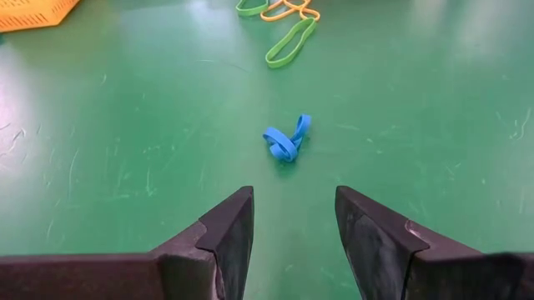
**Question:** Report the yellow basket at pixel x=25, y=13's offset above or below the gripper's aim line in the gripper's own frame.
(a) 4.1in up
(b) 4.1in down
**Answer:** (a) 4.1in up

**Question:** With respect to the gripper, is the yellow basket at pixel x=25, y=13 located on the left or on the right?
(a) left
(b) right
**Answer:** (a) left

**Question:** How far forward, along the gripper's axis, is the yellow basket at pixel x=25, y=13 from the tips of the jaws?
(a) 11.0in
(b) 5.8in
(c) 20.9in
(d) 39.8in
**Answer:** (a) 11.0in

